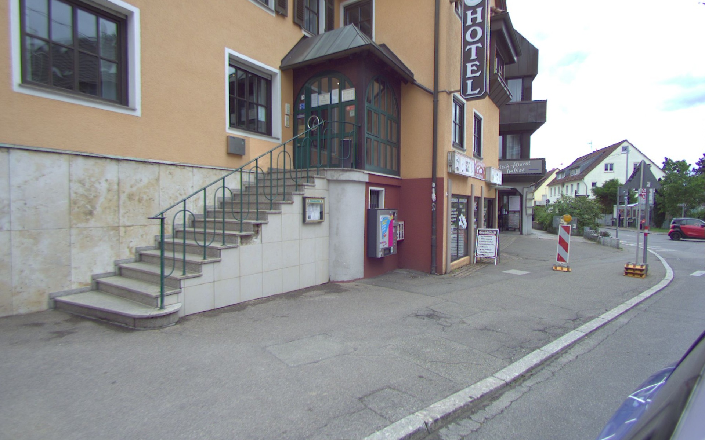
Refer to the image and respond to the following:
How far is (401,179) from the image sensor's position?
9.31m

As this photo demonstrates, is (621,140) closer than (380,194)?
No

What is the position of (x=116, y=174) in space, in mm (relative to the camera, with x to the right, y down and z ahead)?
(-3517, -604, 5535)

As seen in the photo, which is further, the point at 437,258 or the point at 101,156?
the point at 437,258

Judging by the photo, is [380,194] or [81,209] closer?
[81,209]

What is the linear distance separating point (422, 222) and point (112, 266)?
6540mm

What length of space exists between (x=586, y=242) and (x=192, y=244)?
17.5 m

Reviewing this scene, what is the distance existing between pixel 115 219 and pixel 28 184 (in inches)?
44.5

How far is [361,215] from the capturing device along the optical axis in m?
7.81

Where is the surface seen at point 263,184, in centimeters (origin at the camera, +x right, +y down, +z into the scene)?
(-166, -60, 718)

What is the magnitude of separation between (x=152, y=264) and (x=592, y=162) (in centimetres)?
6914

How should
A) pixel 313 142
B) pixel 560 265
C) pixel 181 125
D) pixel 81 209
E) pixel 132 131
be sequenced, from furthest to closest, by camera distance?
pixel 560 265 → pixel 313 142 → pixel 181 125 → pixel 132 131 → pixel 81 209

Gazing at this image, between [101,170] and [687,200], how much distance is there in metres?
48.0

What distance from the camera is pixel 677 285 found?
27.2 ft

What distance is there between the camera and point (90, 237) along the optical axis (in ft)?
17.3

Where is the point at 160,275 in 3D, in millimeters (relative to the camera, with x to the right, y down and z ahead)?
(-2536, 778, 4929)

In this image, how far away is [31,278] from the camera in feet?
15.4

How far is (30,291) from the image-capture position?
4.71 meters

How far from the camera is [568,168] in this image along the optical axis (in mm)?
67306

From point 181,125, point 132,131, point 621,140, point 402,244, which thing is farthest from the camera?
point 621,140

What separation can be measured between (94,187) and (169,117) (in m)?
1.63

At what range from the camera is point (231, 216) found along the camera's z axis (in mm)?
6416

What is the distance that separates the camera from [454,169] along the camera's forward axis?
349 inches
